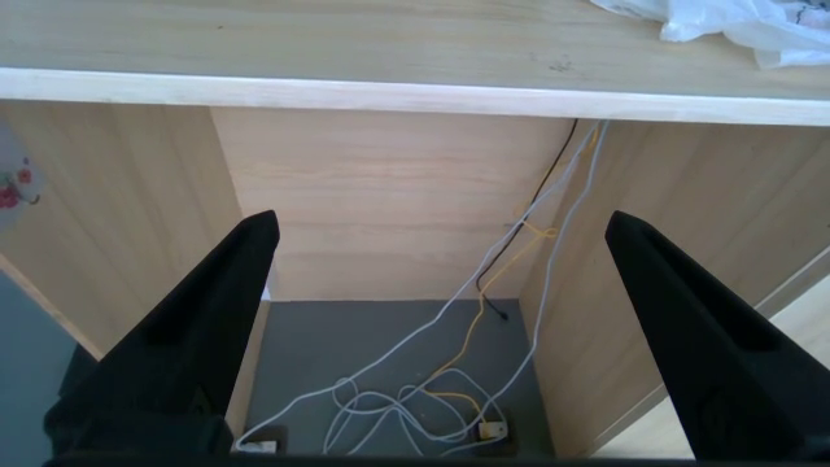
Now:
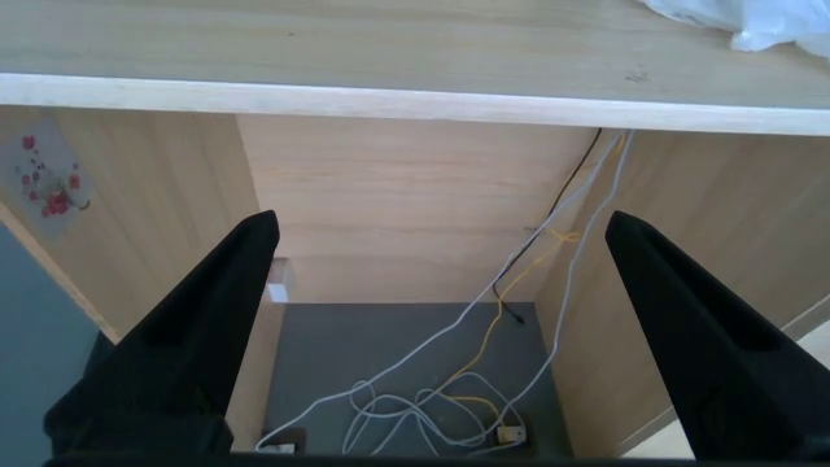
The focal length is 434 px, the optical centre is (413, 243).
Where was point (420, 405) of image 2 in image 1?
[403, 401]
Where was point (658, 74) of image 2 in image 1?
[581, 63]
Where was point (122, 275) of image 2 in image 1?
[81, 270]
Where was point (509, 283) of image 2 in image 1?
[489, 279]
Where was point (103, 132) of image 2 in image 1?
[57, 127]
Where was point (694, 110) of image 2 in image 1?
[608, 98]
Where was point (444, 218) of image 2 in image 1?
[423, 215]
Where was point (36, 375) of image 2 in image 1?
[17, 373]
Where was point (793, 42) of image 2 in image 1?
[720, 33]
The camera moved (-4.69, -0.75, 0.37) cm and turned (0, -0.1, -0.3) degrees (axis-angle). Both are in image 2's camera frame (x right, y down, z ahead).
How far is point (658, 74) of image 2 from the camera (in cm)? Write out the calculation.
Same point in image 1: (581, 63)
Lens distortion: small
Corrected for the turn = (581, 63) rotated by (0, 0.1, 0.3) degrees = (583, 64)
Disparity in x = 583 - 658 = -75 px
Pixels from centre = 583 - 413 = 170 px
Depth = (focal length * move right - pixels from centre * move ahead) / disparity = (434 * (-4.69) - 170 * 0.37) / (-75) = (-2035.46 - 62.9) / (-75) = -2098.36 / (-75) = 28.0 cm
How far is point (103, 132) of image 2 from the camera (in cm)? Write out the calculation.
Same point in image 1: (57, 127)
Lens distortion: small
Corrected for the turn = (57, 127) rotated by (0, 0.1, 0.3) degrees = (59, 125)
Disparity in x = 59 - 103 = -44 px
Pixels from centre = 59 - 413 = -354 px
Depth = (focal length * move right - pixels from centre * move ahead) / disparity = (434 * (-4.69) - (-354) * 0.37) / (-44) = (-2035.46 - (-130.98)) / (-44) = -1904.48 / (-44) = 43.3 cm
